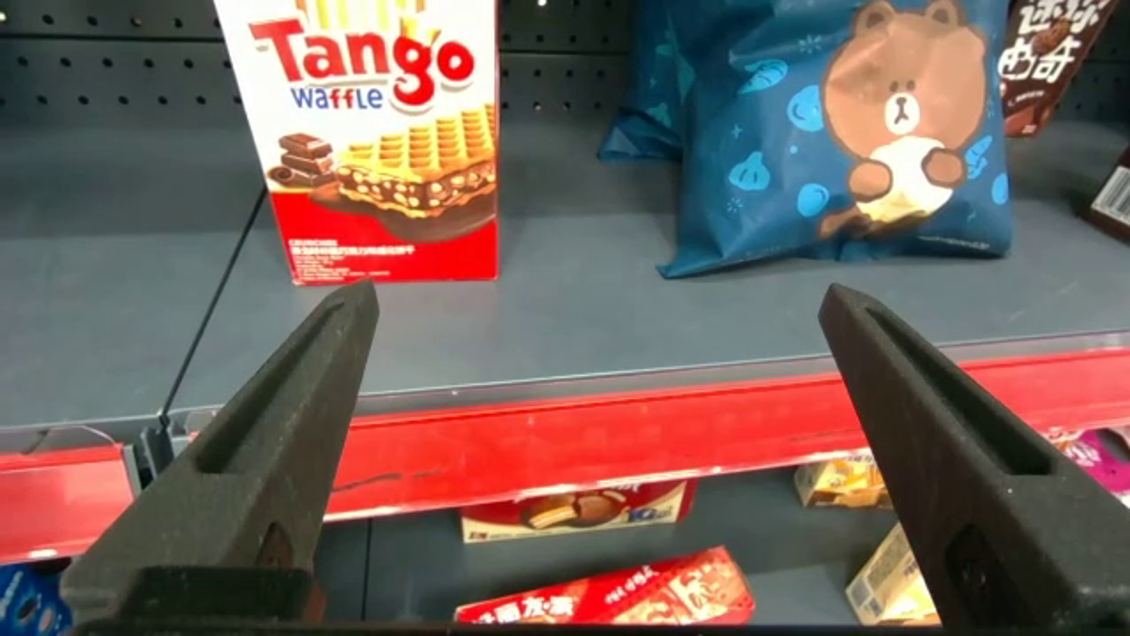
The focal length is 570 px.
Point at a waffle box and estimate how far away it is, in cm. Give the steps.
Pixel: (366, 73)
Endpoints: (255, 142), (497, 142)
Size in pixels = 497 - 255 = 242 px
Real size ≈ 9.6 cm
Depth = focal length * real size / size in pixels = 570 * 9.6 / 242 = 22.6 cm
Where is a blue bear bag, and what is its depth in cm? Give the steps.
Pixel: (844, 131)
Endpoints: (684, 138), (1003, 138)
Size in pixels = 1003 - 684 = 319 px
Real size ≈ 15.1 cm
Depth = focal length * real size / size in pixels = 570 * 15.1 / 319 = 27.0 cm
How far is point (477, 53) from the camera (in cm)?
21.5
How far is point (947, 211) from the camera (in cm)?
27.5
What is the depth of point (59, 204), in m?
0.316
